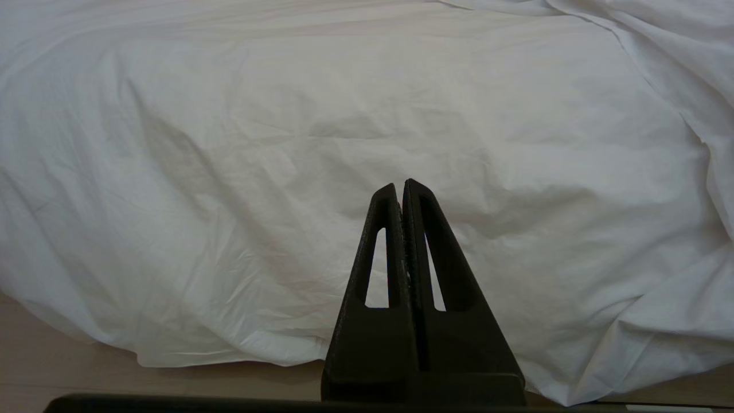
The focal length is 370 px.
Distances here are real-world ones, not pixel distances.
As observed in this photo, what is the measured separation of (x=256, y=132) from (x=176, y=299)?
9.35 inches

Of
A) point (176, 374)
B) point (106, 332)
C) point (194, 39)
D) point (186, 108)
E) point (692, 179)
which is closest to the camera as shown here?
point (692, 179)

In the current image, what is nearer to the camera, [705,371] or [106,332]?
[705,371]

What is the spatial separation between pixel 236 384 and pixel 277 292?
1.220ft

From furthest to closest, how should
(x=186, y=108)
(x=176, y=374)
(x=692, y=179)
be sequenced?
(x=176, y=374), (x=186, y=108), (x=692, y=179)

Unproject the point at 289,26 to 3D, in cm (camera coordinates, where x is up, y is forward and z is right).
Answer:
(27.0, 55.3, -11.6)

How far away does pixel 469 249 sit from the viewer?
16.22 inches

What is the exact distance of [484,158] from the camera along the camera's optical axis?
39.8 centimetres

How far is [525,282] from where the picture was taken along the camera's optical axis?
0.41m

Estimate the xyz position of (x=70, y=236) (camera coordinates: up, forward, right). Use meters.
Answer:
(-0.038, 0.485, -0.391)

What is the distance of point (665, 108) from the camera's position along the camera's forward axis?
1.183 feet

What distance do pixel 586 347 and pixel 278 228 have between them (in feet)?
1.27

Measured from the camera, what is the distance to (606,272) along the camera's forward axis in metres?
0.39

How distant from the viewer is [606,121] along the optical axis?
14.51 inches

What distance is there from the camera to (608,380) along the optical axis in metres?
0.42

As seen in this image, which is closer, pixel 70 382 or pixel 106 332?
pixel 106 332

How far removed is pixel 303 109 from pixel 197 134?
12.8 cm

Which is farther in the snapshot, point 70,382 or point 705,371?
point 70,382

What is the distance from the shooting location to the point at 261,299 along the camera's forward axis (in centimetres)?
47.1

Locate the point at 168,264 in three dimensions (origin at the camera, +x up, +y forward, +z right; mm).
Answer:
(-72, 468, -252)

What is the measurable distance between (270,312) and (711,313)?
48.5 cm

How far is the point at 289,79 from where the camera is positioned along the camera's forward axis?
1.436 feet

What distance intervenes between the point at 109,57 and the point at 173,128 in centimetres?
15.0
